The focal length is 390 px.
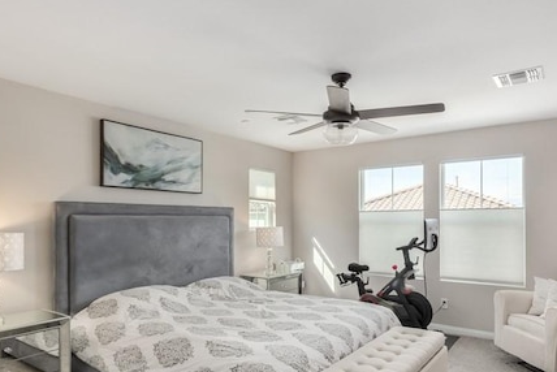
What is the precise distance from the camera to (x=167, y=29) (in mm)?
2511

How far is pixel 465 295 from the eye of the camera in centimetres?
495

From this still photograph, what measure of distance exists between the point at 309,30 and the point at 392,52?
697 mm

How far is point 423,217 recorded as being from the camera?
17.6 ft

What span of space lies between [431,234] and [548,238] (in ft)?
4.20

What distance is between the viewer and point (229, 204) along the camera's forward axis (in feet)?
17.5

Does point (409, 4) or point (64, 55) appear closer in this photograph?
point (409, 4)

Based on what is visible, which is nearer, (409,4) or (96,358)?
(409,4)

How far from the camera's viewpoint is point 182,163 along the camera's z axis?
185 inches

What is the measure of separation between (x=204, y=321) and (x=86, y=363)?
1001 mm

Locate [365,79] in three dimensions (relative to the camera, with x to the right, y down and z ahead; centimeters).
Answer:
(72, -87, 335)

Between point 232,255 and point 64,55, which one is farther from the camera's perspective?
point 232,255

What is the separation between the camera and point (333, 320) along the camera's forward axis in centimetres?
310

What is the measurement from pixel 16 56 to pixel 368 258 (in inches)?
189

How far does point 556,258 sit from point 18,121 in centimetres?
570

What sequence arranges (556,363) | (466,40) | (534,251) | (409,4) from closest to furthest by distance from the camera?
(409,4) → (466,40) → (556,363) → (534,251)

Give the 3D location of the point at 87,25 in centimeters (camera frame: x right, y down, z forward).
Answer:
(-116, -96, 245)

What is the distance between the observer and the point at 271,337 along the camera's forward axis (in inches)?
106

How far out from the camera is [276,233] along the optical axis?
5331mm

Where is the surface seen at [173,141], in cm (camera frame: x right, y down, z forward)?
(-122, -51, 461)

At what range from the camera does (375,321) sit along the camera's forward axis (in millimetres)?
3269

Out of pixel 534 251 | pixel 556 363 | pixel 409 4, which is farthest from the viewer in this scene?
pixel 534 251

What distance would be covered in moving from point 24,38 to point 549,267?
5497 mm
